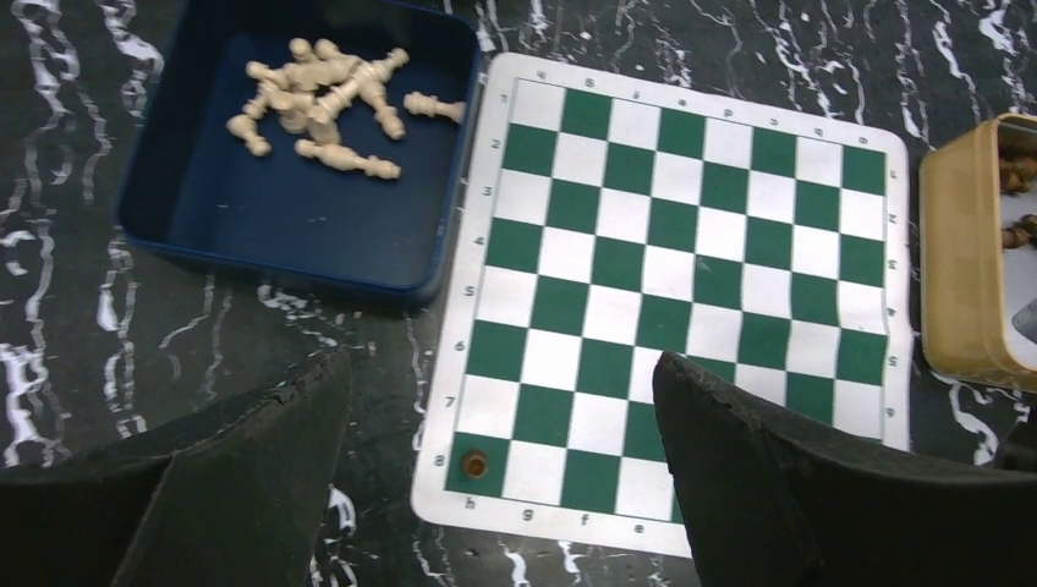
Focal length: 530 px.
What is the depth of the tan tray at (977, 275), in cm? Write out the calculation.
Actual size ≈ 17.9 cm
Edges: (978, 126), (978, 382)
Apparent size = 382 - 126 = 256 px
Depth = focal length × actual size / apparent size = 530 × 17.9 / 256 = 37.1 cm
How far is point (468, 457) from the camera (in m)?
0.327
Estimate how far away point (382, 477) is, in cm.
33.0
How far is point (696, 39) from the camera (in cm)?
41.6
